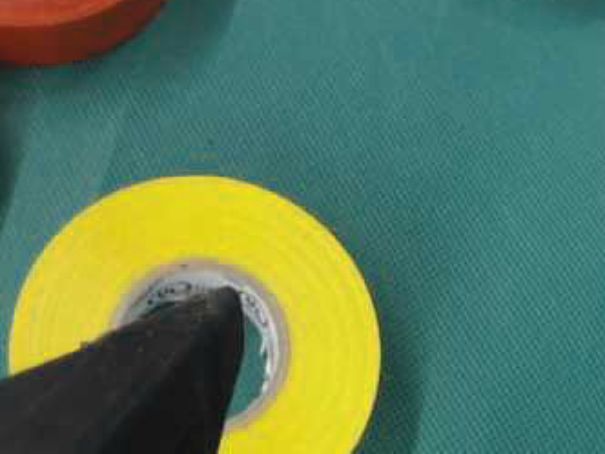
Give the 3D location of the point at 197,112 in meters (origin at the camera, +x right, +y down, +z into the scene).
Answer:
(-0.024, -0.027, 0.278)

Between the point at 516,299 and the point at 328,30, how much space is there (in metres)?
0.080

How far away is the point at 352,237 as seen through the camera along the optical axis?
271mm

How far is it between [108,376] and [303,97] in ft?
0.590

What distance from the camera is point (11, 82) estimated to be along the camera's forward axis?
0.274m

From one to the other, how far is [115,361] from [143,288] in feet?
0.422

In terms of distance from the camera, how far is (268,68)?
0.932 ft

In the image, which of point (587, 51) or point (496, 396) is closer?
point (496, 396)

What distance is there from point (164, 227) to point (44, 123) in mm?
46

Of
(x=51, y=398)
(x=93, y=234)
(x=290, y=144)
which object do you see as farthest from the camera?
(x=290, y=144)

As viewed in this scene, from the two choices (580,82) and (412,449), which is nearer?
(412,449)

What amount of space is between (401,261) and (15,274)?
0.282 feet

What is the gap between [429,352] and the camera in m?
0.265

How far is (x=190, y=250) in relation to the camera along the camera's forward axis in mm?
246

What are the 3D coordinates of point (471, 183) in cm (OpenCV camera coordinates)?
(4.0, -1.0, 28.0)

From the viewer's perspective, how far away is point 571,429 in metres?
0.262

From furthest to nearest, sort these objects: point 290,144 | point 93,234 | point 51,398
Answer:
point 290,144 → point 93,234 → point 51,398

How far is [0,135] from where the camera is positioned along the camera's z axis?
26.9 centimetres

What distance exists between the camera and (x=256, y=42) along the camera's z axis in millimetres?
286

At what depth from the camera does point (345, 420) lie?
0.237 meters

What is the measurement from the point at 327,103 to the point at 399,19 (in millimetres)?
30

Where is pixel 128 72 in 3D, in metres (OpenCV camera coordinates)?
(-0.041, -0.036, 0.279)
